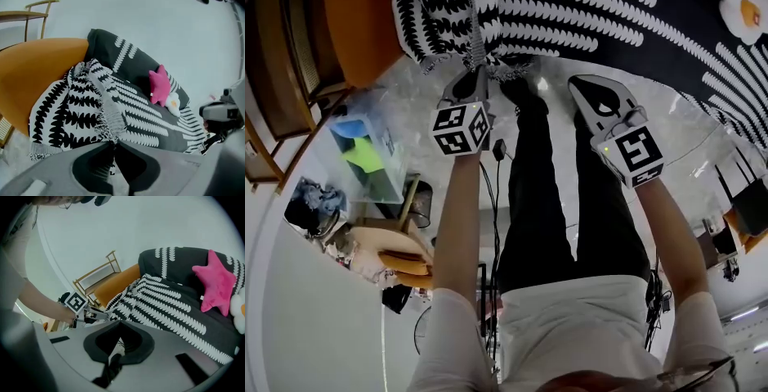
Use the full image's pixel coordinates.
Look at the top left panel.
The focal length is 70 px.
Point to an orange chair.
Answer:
(21, 74)

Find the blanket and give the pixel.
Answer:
[71, 110]

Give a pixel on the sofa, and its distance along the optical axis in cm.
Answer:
(104, 44), 46.4 cm

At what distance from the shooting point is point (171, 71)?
0.715m

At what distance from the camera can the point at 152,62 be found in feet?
1.892

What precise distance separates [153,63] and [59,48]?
0.651 m

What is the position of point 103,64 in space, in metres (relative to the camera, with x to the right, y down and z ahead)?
(-0.143, -0.256, 0.515)

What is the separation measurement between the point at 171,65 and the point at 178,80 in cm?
22.8

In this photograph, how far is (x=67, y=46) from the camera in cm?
23.2

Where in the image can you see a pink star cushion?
(157, 82)

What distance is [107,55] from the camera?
0.501m

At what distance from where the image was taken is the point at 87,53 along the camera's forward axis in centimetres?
41.4

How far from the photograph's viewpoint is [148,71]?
59.5 centimetres

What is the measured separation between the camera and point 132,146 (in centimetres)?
7.8

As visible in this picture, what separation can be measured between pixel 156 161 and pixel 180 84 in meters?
1.075

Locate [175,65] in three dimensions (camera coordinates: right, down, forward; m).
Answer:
(0.612, -0.385, 0.710)

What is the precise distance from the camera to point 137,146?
78mm
